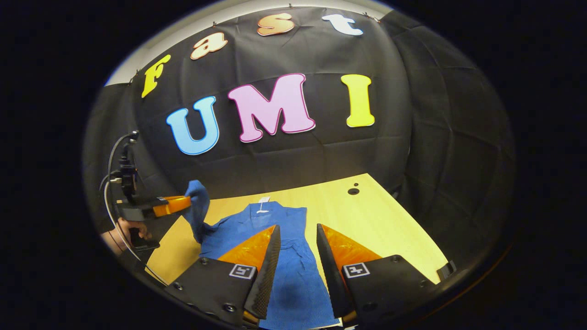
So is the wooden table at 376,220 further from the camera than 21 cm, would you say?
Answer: Yes
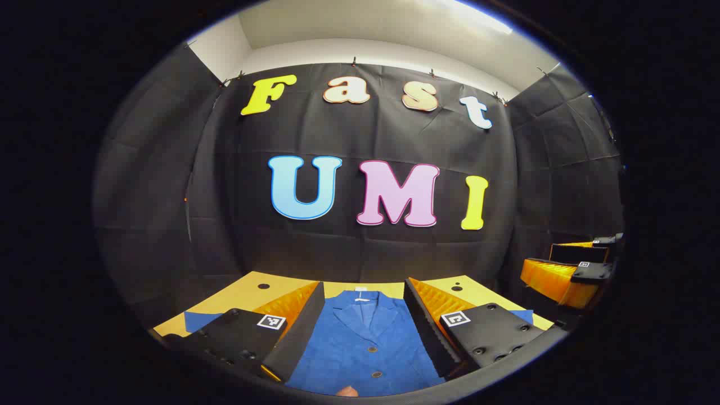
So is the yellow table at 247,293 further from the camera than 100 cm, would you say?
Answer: No
